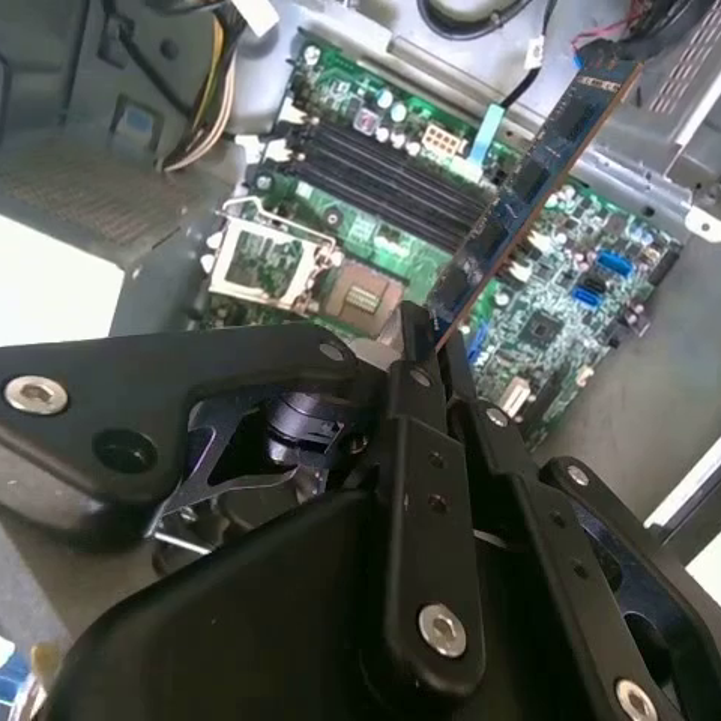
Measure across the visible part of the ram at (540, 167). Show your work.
True size ~ 7.2 cm
Edges: (435, 316), (616, 62)
Size in the image = sqrt((616 - 435)**2 + (316 - 62)**2) = 312 px
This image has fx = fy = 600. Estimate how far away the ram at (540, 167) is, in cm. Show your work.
Distance = focal length * true size / size in the image = 600 * 7.2 / 312 = 13.8 cm
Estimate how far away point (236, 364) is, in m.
0.097
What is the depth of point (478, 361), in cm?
39.1
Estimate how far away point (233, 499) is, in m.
0.309
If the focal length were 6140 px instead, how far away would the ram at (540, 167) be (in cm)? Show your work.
Distance = focal length * true size / size in the image = 6140 * 7.2 / 312 = 141.7 cm
